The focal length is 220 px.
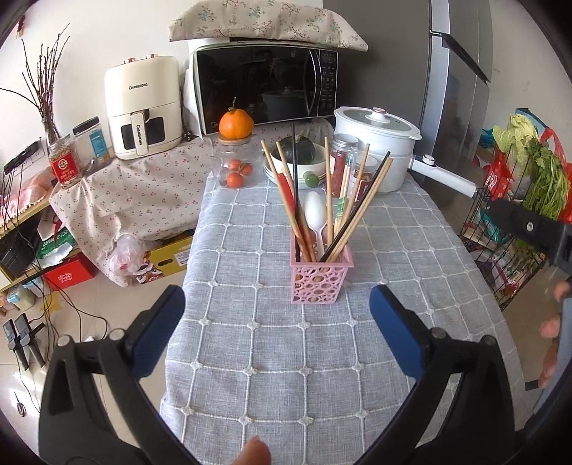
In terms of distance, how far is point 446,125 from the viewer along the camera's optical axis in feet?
1.686

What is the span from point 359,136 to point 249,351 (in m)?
0.465

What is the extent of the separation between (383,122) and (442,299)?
42.0 centimetres

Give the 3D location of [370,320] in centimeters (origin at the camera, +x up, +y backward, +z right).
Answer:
(-14.2, -28.4, 14.0)

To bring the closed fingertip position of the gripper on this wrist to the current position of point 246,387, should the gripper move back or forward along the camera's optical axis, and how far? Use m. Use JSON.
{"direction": "forward", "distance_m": 0.086}

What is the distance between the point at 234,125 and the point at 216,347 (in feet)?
1.397

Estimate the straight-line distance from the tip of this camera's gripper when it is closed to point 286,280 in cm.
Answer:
22.4

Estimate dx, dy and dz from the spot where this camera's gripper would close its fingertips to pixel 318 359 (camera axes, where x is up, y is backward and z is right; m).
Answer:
(-0.142, -0.115, 0.056)

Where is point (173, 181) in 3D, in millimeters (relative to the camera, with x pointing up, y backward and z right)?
(129, -599, -308)

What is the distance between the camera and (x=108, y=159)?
0.488 meters

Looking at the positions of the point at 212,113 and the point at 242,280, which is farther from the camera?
the point at 212,113

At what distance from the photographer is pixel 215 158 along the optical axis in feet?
1.643

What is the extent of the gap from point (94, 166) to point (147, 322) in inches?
25.79

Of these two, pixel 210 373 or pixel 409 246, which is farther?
pixel 409 246

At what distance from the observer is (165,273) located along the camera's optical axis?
0.696 metres

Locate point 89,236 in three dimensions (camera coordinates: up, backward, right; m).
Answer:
(-0.037, -0.525, -0.608)

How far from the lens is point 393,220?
1.467ft

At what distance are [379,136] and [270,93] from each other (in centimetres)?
33.1

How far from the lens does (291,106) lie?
0.606 meters

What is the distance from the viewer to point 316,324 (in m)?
0.287

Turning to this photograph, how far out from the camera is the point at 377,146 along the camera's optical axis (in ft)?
1.415

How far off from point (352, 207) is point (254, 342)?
223 millimetres

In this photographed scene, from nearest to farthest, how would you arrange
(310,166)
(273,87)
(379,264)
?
(379,264) → (310,166) → (273,87)

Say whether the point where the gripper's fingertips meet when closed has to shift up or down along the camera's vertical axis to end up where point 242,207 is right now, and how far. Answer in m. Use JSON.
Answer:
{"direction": "up", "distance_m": 0.073}

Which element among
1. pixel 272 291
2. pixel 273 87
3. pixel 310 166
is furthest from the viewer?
pixel 273 87

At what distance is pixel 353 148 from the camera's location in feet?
1.407

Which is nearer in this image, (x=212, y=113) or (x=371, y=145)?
(x=371, y=145)
